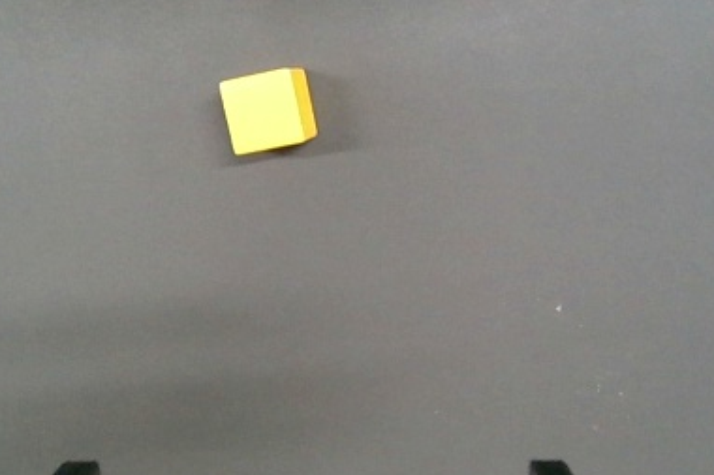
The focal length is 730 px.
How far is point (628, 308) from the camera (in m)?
0.55
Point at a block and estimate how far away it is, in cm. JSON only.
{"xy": [263, 113], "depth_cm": 48.2}
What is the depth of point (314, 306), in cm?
55.8
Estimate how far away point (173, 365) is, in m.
0.57
